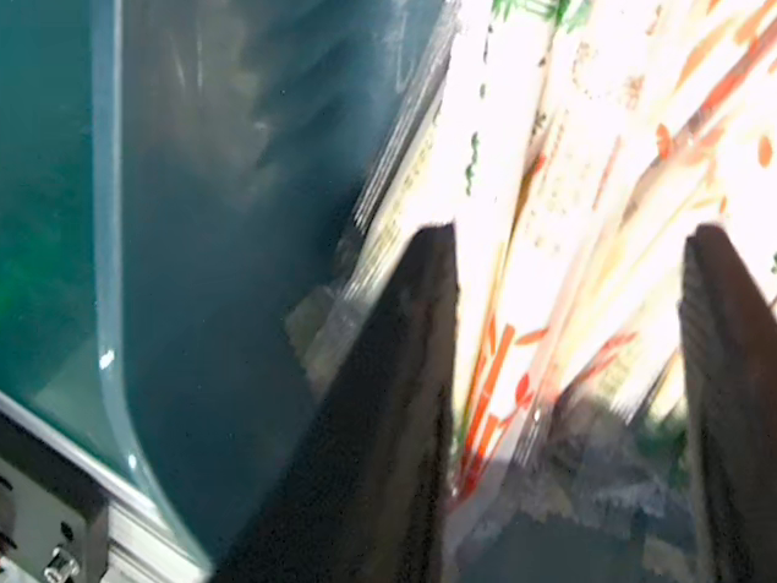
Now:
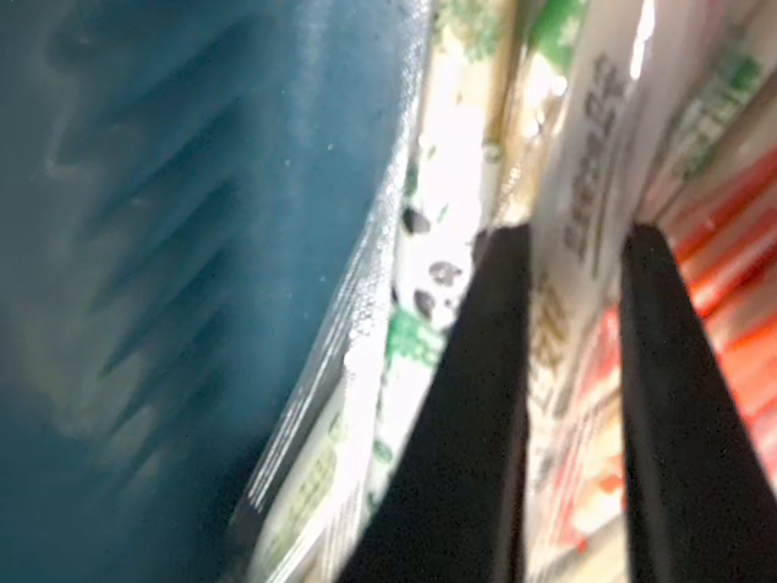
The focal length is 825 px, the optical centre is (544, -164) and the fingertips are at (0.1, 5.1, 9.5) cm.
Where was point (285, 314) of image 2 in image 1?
[396, 57]
